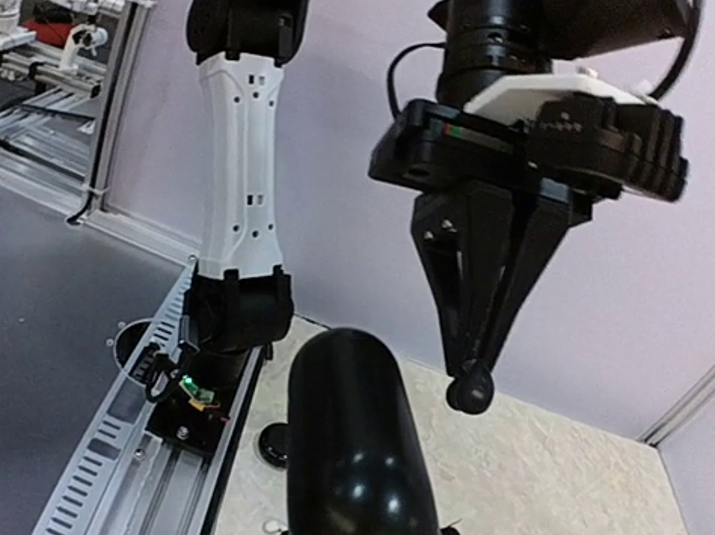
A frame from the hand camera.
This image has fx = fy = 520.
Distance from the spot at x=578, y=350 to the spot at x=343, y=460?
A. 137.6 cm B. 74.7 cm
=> B
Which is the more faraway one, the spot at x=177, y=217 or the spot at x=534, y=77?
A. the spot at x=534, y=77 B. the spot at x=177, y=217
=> B
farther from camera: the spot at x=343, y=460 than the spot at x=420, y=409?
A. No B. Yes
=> A
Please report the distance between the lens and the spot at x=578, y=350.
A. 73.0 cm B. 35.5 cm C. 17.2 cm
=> A
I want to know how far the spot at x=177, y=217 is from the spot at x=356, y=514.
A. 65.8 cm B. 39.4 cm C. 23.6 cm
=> A
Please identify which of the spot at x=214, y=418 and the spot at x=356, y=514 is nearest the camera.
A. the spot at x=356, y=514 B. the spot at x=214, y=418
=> A
